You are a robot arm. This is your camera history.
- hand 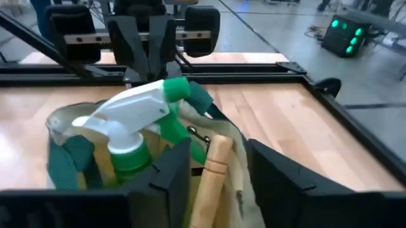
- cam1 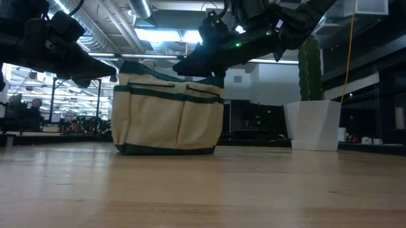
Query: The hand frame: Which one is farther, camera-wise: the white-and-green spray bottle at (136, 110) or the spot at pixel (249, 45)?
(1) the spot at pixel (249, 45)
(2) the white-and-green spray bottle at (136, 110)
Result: (1)
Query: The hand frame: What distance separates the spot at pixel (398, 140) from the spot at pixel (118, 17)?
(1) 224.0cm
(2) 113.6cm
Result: (1)
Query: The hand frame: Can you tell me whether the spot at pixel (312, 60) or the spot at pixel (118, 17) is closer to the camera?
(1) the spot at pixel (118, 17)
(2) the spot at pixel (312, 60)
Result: (1)
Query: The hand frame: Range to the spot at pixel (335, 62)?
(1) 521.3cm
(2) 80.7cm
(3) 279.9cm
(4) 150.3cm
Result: (3)
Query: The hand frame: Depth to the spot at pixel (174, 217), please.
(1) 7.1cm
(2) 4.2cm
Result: (1)
